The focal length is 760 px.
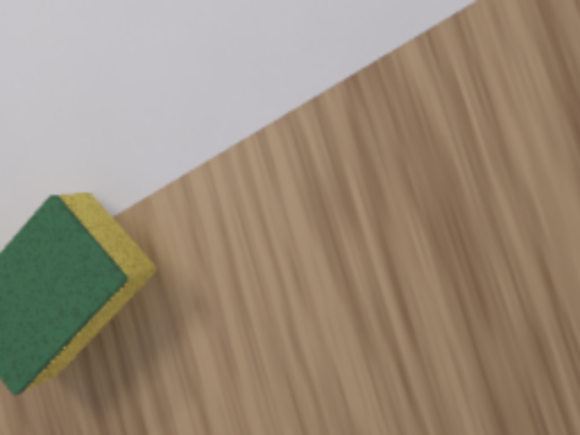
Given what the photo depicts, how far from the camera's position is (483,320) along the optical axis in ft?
1.18

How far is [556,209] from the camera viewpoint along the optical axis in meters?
0.35

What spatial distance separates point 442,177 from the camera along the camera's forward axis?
0.36 metres

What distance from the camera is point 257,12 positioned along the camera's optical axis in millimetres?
375

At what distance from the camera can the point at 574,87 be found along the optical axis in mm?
343

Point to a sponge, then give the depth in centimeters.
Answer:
(50, 291), 37.0 centimeters

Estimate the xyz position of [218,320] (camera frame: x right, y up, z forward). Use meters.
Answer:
(-0.037, -0.053, 0.392)

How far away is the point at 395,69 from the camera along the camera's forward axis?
1.182ft

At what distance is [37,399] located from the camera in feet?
1.39

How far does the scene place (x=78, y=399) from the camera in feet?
1.37
